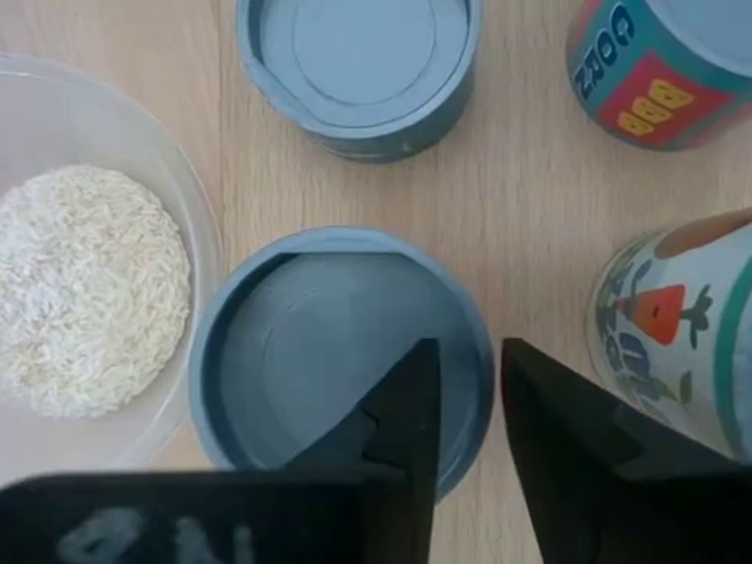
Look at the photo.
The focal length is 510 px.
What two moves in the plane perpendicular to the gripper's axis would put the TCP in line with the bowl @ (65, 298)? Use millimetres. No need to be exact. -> left by 154 mm; down by 21 mm
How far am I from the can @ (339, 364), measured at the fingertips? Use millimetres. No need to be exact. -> 30 mm
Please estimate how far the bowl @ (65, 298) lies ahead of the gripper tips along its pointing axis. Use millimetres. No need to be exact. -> 91 mm
